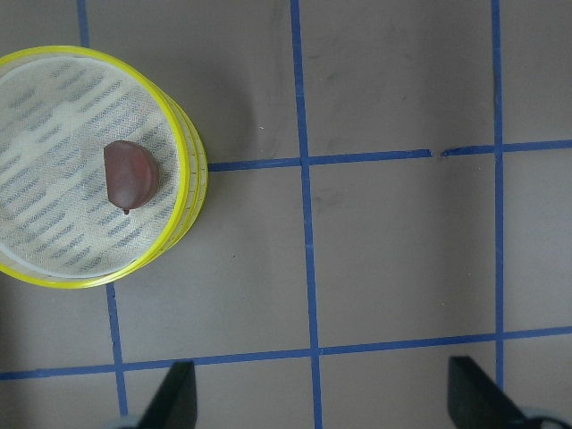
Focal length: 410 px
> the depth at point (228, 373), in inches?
Maybe 20.4 inches.
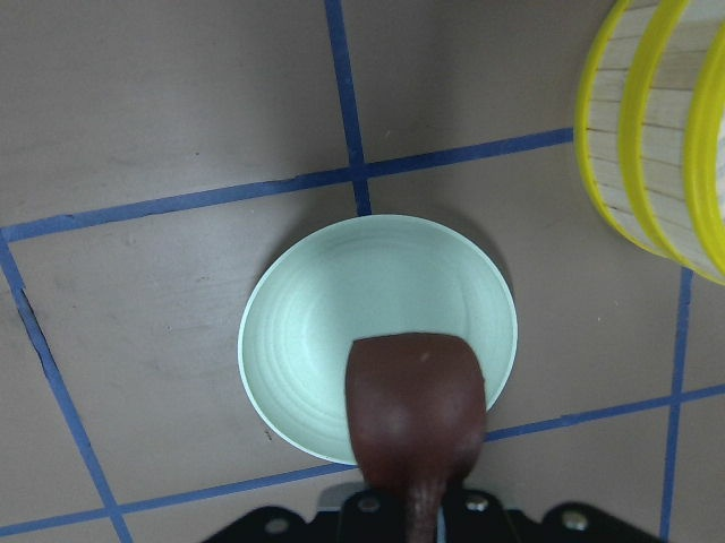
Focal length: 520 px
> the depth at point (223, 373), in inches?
Maybe 15.5 inches.
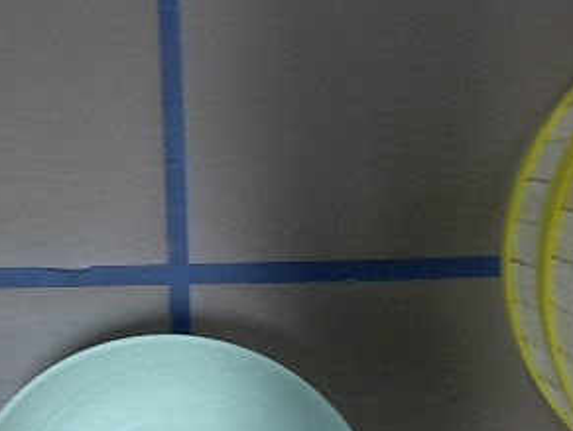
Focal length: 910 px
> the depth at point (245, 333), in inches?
Maybe 16.9 inches.
